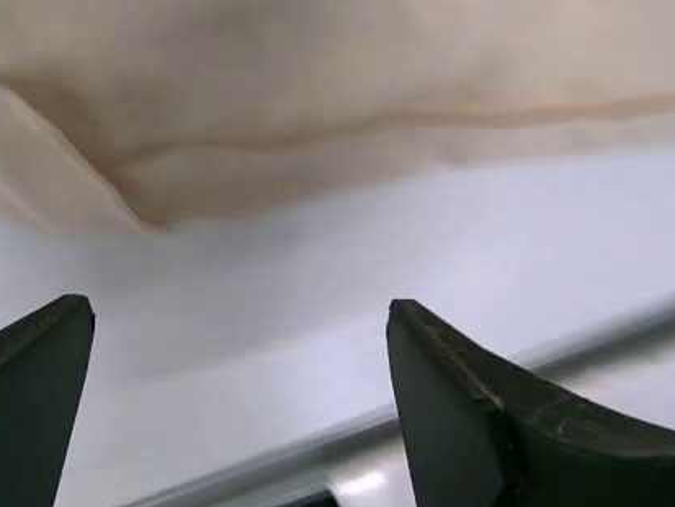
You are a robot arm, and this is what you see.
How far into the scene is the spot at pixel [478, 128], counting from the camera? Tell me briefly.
About 0.213m.
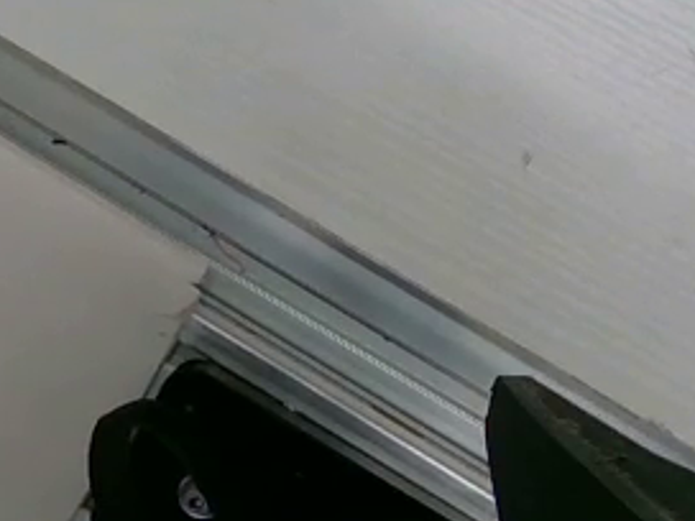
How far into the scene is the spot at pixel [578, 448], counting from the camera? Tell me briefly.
About 0.114m.
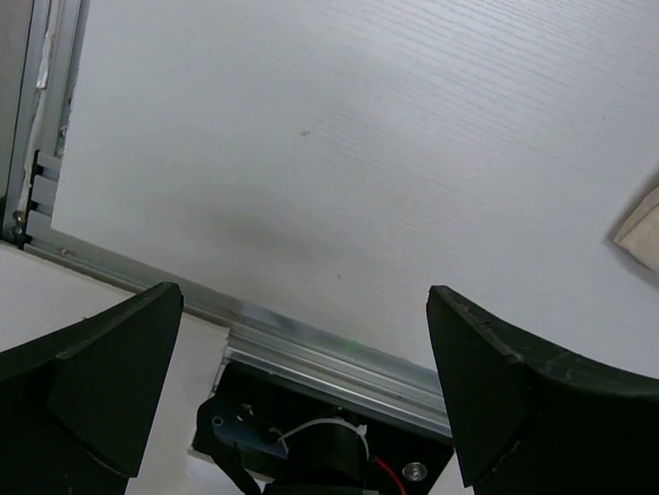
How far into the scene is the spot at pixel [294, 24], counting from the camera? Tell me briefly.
About 0.272m.
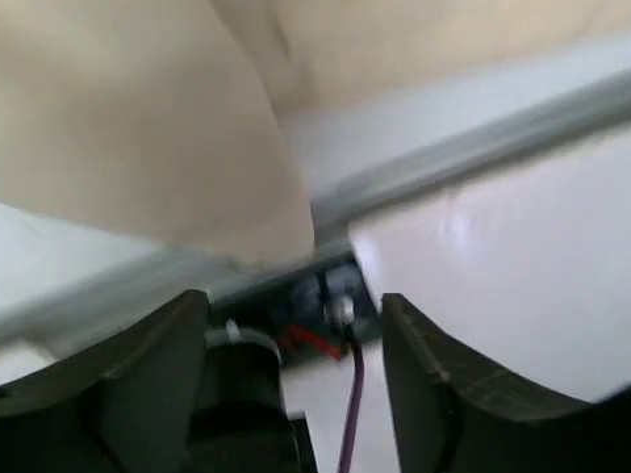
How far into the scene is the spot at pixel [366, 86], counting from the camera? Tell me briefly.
About 0.228m.
